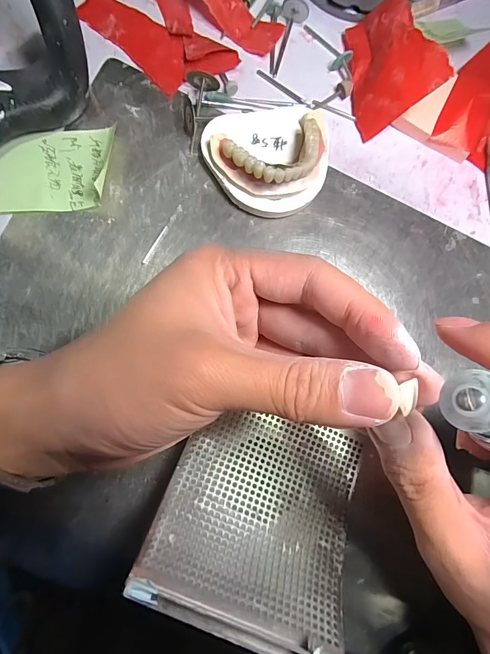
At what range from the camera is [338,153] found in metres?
0.247

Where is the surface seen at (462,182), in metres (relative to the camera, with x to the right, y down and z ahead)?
(0.151, -0.100, 0.252)

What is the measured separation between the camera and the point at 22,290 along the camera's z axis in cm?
21.5

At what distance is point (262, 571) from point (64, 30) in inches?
11.32

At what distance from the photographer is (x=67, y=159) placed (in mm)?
227

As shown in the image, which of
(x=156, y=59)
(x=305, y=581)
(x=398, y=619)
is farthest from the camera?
(x=156, y=59)

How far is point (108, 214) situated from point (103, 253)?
2.4 cm

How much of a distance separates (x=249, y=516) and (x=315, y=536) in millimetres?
37

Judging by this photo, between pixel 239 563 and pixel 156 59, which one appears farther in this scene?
pixel 156 59

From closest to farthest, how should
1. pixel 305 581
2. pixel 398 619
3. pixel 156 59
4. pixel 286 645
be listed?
pixel 286 645 < pixel 305 581 < pixel 398 619 < pixel 156 59

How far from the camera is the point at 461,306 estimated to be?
0.783 feet

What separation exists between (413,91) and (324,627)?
0.290 m

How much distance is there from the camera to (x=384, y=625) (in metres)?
0.210

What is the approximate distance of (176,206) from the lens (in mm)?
230

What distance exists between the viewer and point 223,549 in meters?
0.170

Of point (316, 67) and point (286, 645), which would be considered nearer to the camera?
point (286, 645)

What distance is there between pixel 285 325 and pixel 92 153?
6.91 inches

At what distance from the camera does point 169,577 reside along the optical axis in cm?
15.2

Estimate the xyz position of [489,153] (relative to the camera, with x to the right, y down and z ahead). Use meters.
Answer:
(0.170, -0.120, 0.253)

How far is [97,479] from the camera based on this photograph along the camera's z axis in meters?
0.205

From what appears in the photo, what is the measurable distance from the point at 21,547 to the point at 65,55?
263 millimetres

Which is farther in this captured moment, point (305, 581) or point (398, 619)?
point (398, 619)

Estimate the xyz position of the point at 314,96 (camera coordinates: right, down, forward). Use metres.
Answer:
(0.047, -0.156, 0.249)
